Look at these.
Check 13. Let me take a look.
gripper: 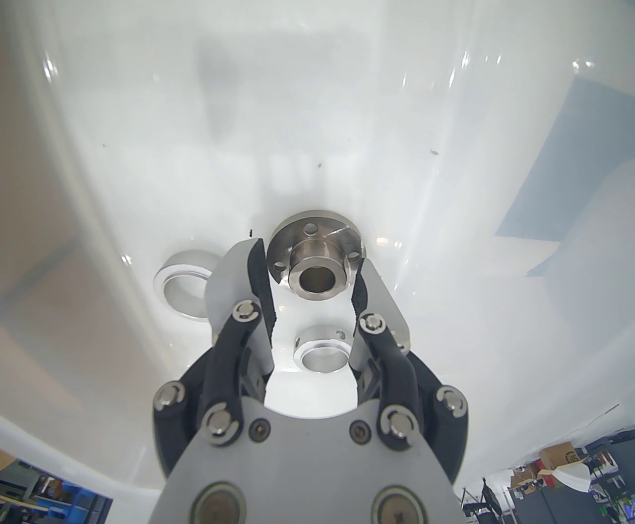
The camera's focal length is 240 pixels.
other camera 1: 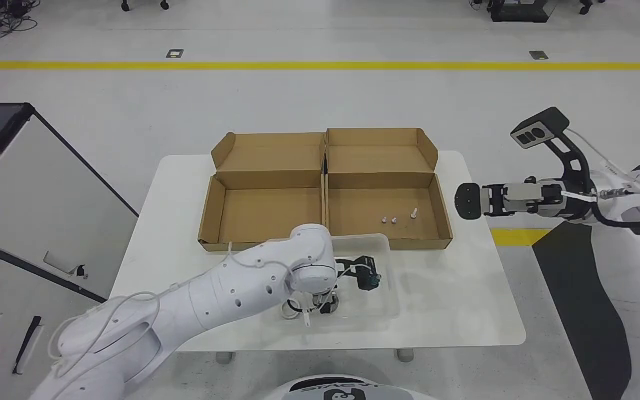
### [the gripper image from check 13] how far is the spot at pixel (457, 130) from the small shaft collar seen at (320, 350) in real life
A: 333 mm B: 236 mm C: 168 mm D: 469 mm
C

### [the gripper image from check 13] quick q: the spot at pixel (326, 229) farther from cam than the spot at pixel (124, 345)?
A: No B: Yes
A

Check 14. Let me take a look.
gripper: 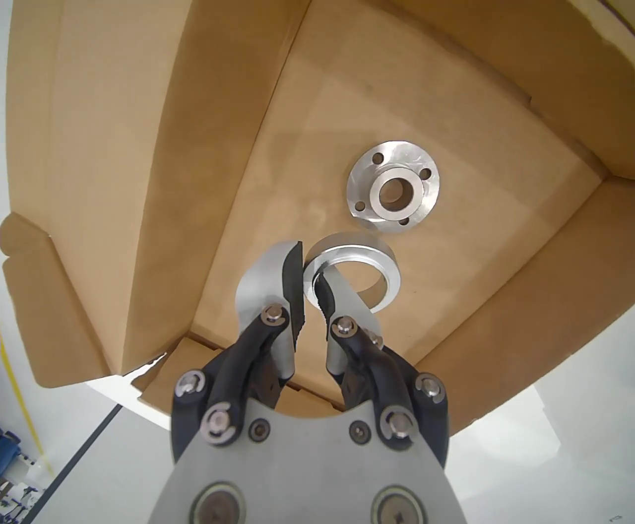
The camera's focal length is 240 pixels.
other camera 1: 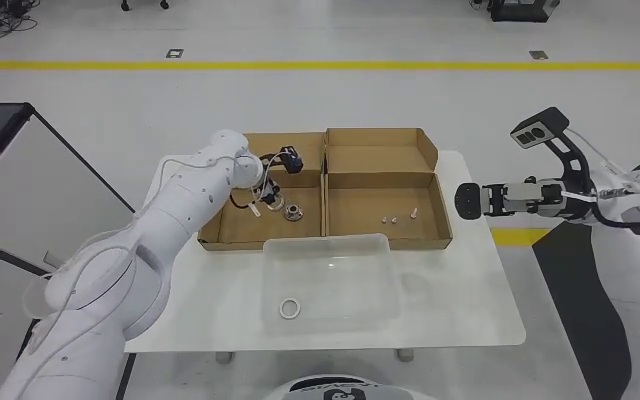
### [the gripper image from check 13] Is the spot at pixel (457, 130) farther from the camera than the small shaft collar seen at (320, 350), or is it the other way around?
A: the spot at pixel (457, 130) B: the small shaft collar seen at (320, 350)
B

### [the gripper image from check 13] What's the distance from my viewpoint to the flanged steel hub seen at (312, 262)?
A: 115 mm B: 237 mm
A

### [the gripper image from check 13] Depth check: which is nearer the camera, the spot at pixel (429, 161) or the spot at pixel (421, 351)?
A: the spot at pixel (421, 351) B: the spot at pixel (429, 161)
B

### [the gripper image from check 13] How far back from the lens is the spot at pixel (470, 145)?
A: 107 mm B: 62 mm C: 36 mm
A

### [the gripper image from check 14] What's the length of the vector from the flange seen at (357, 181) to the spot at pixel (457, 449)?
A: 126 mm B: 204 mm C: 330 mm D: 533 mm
C

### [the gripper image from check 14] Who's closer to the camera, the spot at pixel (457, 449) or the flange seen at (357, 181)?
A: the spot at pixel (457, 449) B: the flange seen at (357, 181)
B

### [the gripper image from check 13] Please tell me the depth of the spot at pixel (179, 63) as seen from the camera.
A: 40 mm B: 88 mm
B

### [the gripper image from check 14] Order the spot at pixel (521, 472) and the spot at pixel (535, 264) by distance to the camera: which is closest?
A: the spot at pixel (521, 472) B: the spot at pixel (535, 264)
B

